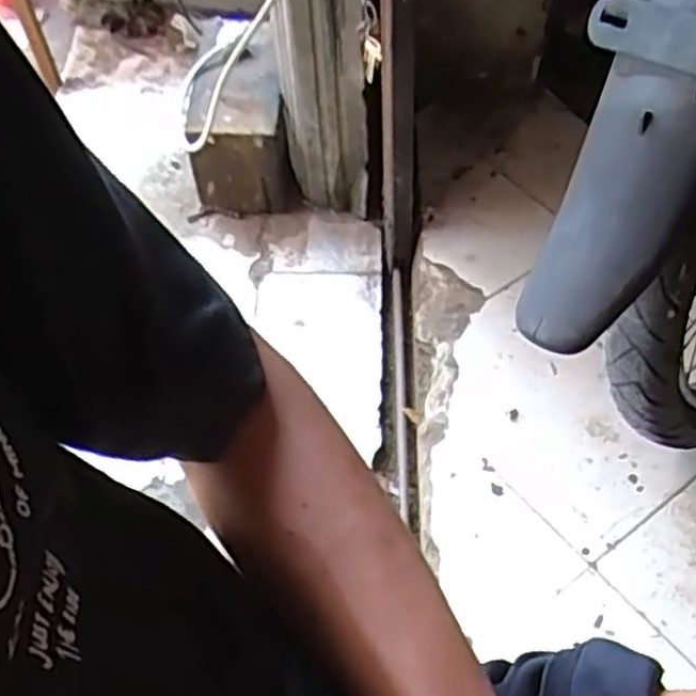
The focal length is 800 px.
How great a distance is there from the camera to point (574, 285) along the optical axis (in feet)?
2.09

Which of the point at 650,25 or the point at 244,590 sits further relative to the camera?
the point at 650,25

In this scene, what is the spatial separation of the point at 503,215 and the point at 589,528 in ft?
1.75

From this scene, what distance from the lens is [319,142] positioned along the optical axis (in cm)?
127.0

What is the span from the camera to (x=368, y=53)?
3.376 ft

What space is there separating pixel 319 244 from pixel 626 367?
66.0 centimetres

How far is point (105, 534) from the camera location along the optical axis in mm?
329

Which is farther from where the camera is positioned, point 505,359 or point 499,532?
point 505,359

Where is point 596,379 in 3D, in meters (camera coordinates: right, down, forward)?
(0.337, 0.043, 1.063)

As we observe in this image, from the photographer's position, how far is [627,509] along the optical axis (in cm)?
94.3

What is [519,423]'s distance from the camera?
103.6cm

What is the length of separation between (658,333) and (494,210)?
1.852 feet

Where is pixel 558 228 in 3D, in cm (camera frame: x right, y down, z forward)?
(17.3, -9.4, 66.4)

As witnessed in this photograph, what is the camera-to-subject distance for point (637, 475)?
3.180 feet

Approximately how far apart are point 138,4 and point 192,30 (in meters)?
0.20

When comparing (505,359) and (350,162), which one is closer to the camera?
(505,359)

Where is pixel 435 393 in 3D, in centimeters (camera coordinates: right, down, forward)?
(12.3, 6.6, 110.7)

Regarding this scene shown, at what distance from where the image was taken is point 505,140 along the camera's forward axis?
1.35m

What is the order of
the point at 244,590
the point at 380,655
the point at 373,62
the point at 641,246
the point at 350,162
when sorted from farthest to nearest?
the point at 350,162, the point at 373,62, the point at 641,246, the point at 244,590, the point at 380,655

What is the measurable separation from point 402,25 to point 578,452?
55.4 centimetres

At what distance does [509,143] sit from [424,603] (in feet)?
3.75

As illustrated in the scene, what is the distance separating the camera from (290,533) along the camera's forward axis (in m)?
0.32

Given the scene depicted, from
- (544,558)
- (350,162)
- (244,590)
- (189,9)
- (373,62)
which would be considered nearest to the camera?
(244,590)
